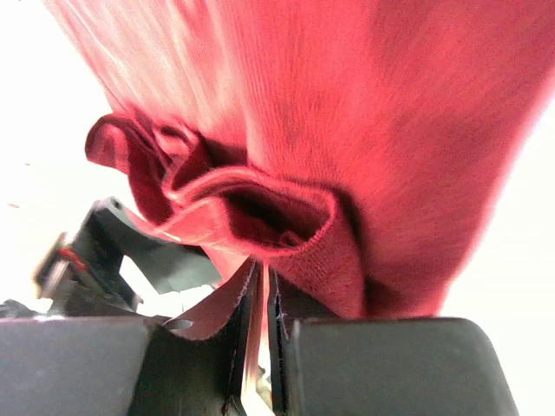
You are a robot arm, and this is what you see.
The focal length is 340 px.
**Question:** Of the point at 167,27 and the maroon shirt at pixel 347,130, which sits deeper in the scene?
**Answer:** the point at 167,27

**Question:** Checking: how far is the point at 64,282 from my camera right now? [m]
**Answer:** 0.188m

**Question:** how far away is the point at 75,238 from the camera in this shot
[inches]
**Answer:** 8.3in

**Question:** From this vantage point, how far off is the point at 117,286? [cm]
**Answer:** 24.1cm

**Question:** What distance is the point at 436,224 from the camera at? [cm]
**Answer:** 7.6cm

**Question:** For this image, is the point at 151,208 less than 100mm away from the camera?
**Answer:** no

